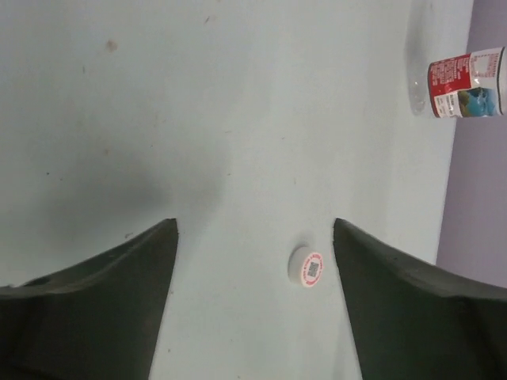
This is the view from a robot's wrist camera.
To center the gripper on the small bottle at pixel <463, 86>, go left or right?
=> right
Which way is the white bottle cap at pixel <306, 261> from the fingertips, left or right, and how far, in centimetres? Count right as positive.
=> +4.0
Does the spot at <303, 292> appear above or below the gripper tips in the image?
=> Below
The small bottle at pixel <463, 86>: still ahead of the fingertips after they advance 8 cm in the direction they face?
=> Yes
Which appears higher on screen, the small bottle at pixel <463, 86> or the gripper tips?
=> The small bottle at pixel <463, 86>
